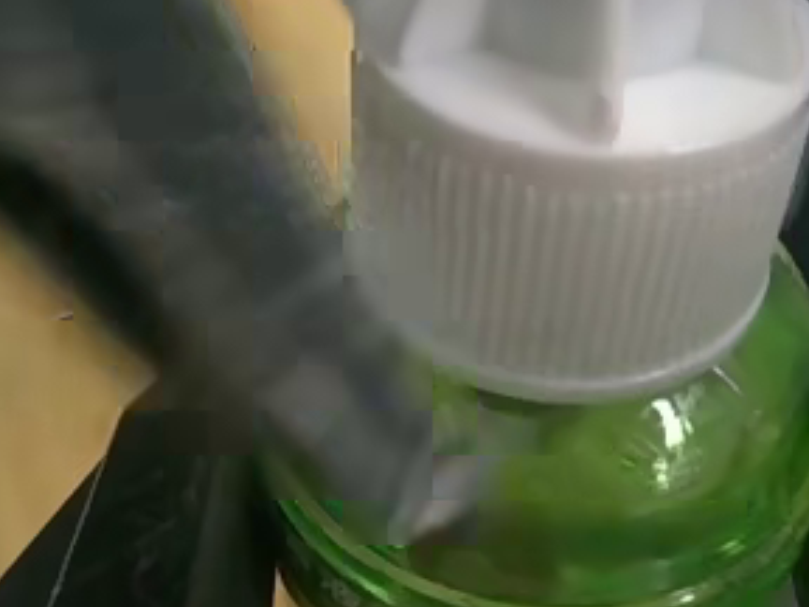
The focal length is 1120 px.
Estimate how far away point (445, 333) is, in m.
0.063
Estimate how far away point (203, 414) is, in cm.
7.3
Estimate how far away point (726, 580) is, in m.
0.069
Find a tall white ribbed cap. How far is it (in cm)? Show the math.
Location: (591, 43)
Edge pixels: (360, 1), (804, 1)
Size in the image = 804 - 360 = 444 px
True size: about 2.3 cm
Distance = focal length * true size / size in the image = 1120 * 2.3 / 444 = 5.8 cm
